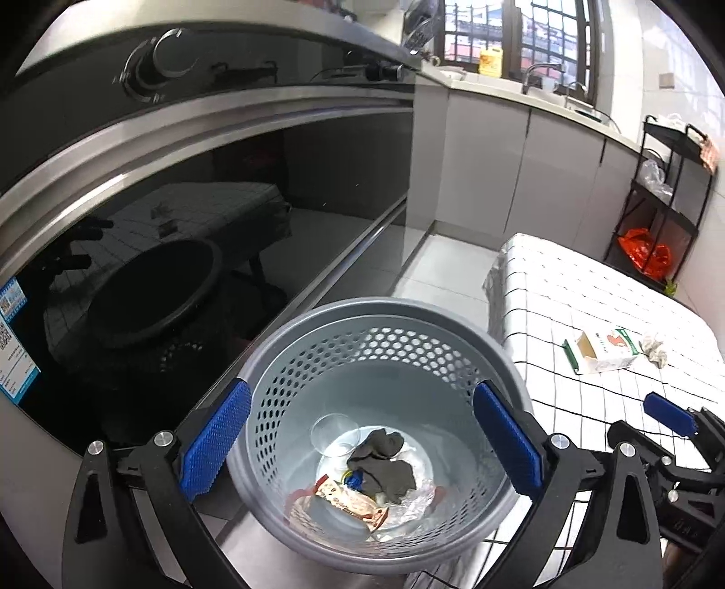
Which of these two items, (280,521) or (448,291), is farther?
(448,291)

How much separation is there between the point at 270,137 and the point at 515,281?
0.389m

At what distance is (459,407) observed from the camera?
31.0cm

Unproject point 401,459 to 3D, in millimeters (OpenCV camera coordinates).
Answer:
(59, 239, 379)

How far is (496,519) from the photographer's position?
0.133m

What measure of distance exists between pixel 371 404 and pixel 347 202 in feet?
1.119

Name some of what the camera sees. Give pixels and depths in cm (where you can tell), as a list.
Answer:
- crumpled paper ball (655, 349)
- grey perforated waste basket (290, 363): 28.9 cm
- white carton (605, 351)
- black rack (666, 204)
- clear cup (333, 435)
- dark rag (385, 462): 34.8 cm

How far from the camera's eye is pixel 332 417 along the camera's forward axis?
1.251ft

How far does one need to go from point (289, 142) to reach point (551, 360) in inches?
15.83

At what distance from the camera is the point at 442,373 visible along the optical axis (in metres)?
0.322

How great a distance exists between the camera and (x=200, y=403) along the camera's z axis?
0.908ft

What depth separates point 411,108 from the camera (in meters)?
0.587

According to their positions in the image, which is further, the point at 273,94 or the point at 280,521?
the point at 273,94

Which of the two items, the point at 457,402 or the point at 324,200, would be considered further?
the point at 324,200

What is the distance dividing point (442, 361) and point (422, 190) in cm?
78.3

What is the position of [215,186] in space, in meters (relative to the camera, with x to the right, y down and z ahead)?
(-0.141, -0.111, 0.221)

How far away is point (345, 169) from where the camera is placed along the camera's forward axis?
42.5cm

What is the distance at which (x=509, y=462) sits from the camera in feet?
0.238
